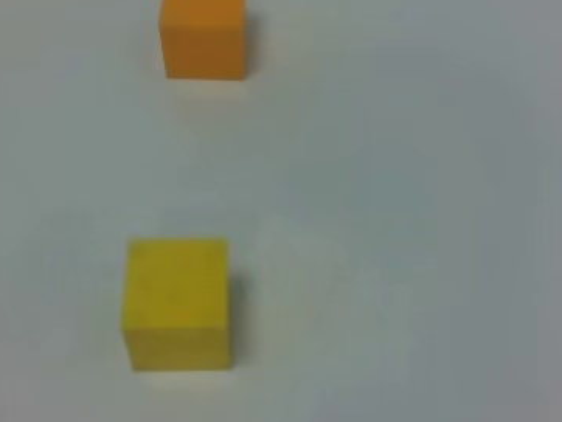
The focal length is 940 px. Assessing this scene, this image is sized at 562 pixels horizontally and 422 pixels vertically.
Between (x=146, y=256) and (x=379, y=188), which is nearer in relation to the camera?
(x=146, y=256)

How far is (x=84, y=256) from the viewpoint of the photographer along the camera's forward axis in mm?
402

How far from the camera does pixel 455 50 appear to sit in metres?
0.488

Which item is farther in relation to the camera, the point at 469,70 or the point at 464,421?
the point at 469,70

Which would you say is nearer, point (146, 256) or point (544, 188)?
point (146, 256)

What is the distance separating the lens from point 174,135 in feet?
1.456

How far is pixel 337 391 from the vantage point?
373 millimetres

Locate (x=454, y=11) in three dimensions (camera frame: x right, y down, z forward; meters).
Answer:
(0.092, -0.106, 0.505)

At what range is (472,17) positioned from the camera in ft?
1.650

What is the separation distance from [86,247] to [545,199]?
0.678 feet

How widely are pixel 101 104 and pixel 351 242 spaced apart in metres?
0.140

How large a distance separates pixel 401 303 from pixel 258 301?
60 mm

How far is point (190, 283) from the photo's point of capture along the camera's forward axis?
0.357 m

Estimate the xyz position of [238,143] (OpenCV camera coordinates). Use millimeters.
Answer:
(-20, -32, 444)

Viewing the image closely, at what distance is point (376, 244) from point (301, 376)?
0.072m

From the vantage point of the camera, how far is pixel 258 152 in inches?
17.38

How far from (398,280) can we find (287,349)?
0.191 feet

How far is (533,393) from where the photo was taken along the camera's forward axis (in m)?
0.379

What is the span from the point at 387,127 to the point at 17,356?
20.0cm

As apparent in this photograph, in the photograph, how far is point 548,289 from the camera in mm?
407

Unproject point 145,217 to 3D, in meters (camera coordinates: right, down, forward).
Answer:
(-0.060, 0.003, 0.416)
